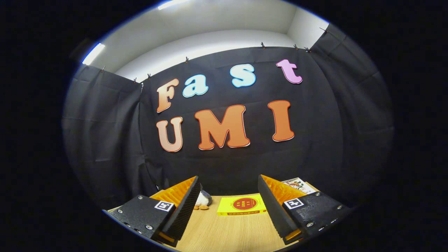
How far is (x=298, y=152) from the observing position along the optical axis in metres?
0.659

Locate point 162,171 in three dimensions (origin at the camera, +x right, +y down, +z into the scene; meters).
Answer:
(-0.636, 0.463, 0.934)

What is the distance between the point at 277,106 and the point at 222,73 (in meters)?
0.511

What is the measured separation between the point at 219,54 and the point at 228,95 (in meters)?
0.513

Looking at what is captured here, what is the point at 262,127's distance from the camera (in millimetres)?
721

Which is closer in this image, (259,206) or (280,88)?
(259,206)

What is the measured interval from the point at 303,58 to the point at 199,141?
120.8 cm

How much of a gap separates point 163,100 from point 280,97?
0.996 metres

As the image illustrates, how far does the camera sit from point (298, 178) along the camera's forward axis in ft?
1.708

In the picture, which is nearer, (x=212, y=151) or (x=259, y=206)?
(x=259, y=206)

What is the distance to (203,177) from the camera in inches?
31.25

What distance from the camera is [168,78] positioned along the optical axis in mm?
950

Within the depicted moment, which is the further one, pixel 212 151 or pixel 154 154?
pixel 154 154

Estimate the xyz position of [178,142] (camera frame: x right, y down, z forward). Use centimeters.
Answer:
(-39.3, 10.8, 86.1)

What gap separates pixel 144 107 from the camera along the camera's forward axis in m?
0.986

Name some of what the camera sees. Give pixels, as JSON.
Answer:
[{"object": "counter", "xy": [224, 231]}]

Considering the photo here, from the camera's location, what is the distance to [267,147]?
0.709 meters

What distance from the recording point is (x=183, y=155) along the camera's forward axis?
0.844 meters
